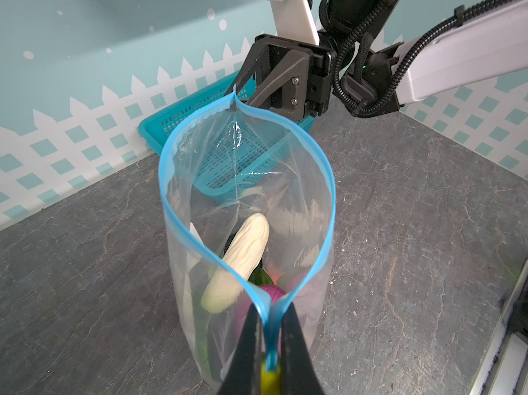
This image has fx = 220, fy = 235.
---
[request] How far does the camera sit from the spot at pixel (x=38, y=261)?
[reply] ~41.9 cm
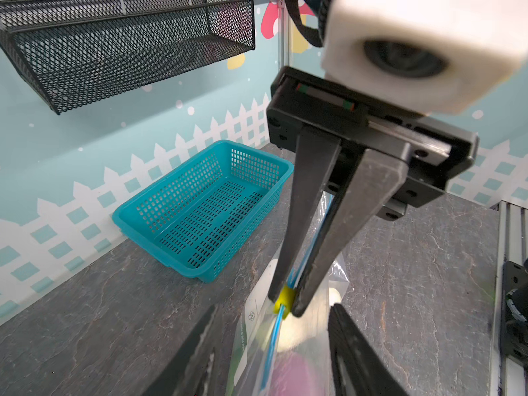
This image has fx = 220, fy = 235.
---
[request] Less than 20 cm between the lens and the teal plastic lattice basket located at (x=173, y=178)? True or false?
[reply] False
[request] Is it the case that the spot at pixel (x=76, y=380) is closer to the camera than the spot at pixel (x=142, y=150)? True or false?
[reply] True
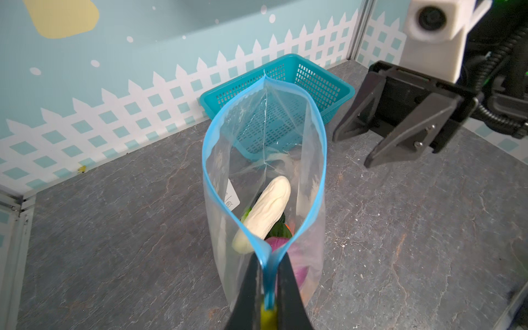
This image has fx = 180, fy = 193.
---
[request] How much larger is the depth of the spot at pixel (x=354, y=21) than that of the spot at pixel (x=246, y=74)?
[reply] ~17.1 cm
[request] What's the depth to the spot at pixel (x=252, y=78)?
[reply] ~55.7 cm
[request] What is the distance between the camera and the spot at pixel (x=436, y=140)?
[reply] ~19.4 cm
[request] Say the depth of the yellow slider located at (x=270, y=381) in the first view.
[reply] ~7.1 cm
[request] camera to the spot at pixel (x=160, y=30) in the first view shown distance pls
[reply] ~46.1 cm
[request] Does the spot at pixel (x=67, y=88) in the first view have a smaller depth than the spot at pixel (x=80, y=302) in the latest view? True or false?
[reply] False
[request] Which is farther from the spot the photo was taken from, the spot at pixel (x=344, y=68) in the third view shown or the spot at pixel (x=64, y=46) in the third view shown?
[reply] The spot at pixel (x=344, y=68) in the third view shown
